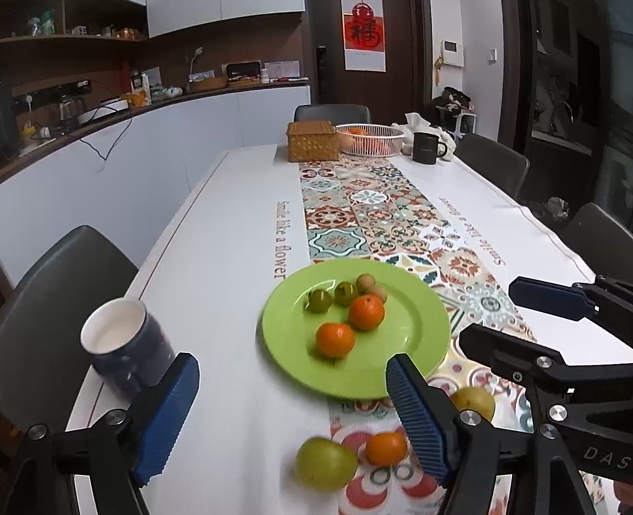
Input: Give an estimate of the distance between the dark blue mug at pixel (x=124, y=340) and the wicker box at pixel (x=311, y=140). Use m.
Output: The distance is about 0.788 metres.
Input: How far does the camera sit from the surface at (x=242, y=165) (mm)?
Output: Roughly 903 millimetres.
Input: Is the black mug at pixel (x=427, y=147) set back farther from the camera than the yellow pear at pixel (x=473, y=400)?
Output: Yes.
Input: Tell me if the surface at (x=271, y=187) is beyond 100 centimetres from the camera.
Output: No.
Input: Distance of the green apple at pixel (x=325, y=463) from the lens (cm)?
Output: 17.6 centimetres from the camera.
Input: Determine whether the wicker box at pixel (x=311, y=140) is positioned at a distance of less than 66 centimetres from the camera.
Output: No.
